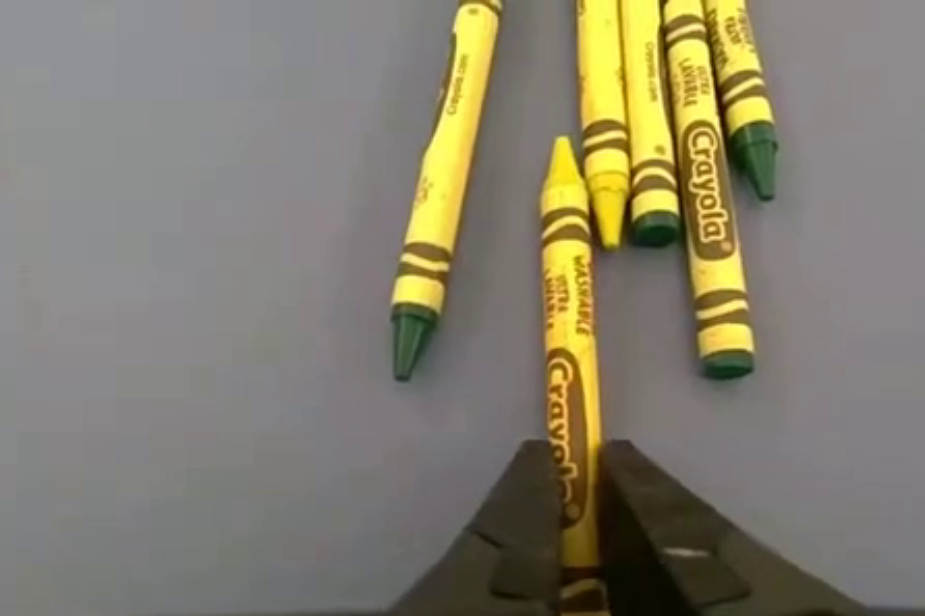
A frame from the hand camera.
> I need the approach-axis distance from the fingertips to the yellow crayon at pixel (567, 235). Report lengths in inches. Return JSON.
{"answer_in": 0.9}
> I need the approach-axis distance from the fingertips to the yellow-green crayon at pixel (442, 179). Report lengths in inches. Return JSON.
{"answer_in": 1.1}
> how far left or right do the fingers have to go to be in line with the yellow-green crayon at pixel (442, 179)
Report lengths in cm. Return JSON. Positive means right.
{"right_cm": -2.3}
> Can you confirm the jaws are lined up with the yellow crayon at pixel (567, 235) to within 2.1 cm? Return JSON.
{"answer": false}
